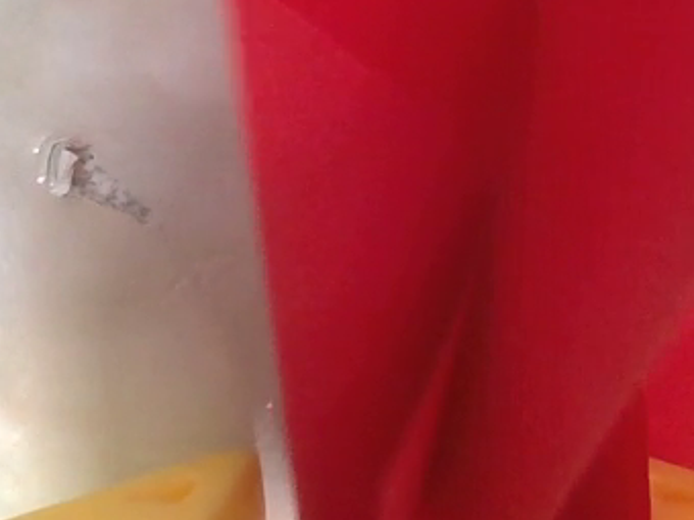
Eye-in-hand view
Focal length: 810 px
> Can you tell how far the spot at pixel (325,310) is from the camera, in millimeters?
91 mm.
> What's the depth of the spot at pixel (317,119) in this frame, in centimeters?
8.4 cm.
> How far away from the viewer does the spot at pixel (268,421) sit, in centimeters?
9.9 cm.
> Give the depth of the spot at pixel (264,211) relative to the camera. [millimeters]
87 mm.
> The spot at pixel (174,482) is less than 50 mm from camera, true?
No.
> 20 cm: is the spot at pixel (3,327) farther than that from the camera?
No.
